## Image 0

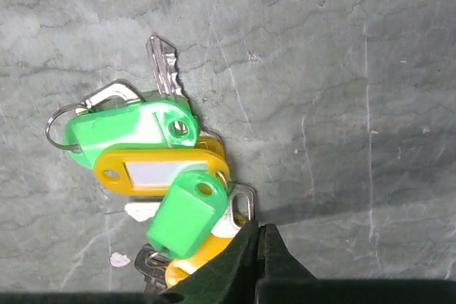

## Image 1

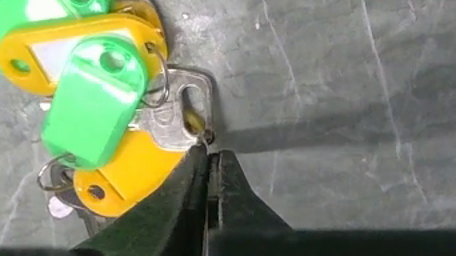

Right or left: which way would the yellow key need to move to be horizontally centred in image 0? right
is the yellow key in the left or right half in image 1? left
